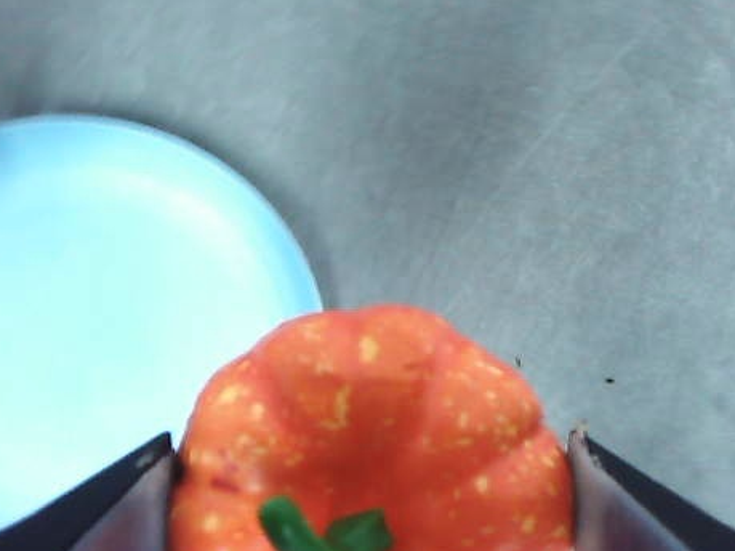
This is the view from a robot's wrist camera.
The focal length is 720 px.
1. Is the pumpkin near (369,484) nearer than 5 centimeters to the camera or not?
no
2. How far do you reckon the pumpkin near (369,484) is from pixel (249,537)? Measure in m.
Best guess: 0.022 meters.
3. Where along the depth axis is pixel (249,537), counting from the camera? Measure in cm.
I'd say 11.7 centimeters.
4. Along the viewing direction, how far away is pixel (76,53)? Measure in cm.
32.5 centimeters or so.
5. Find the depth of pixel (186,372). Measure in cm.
Maybe 32.3 centimeters.
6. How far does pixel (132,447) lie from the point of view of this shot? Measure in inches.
Close to 12.5 inches.
